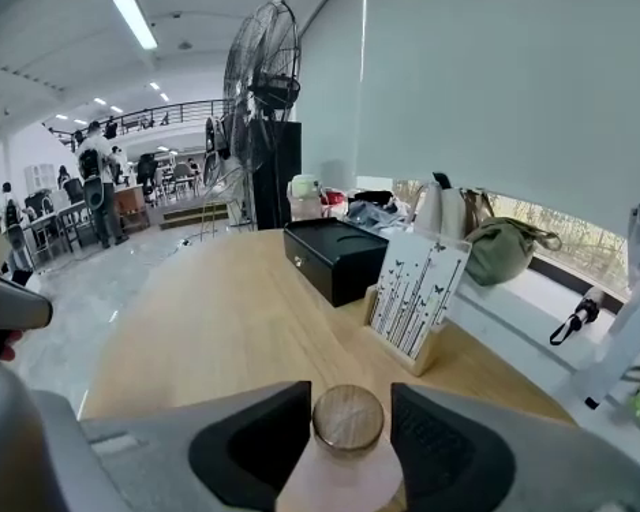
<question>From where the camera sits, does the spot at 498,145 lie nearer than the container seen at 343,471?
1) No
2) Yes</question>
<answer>1</answer>
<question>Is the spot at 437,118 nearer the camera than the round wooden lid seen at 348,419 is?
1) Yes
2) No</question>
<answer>2</answer>
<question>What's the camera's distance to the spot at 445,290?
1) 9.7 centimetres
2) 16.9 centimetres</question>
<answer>2</answer>
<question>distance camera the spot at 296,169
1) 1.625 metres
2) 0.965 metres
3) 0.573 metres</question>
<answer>1</answer>
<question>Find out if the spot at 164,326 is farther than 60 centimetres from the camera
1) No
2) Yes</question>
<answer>1</answer>
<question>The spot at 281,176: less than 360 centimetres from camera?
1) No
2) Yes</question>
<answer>2</answer>
